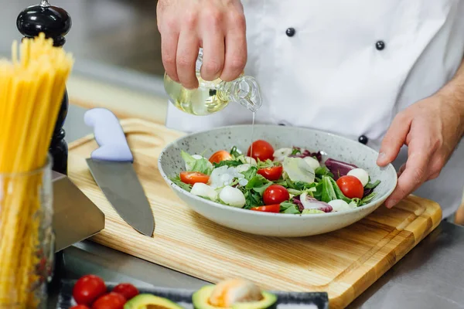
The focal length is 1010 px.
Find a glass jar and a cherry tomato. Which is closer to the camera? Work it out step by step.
Glass jar: at (213, 93), depth ≈ 119.1 cm
Cherry tomato: at (88, 289), depth ≈ 93.2 cm
Compare the depths: 93.2 < 119.1
Answer: cherry tomato
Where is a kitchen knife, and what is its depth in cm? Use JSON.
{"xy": [118, 171], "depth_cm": 123.7}
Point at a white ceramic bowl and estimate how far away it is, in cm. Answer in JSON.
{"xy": [276, 140], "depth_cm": 128.2}
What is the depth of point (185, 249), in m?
1.073
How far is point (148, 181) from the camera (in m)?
1.226
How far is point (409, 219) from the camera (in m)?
1.154
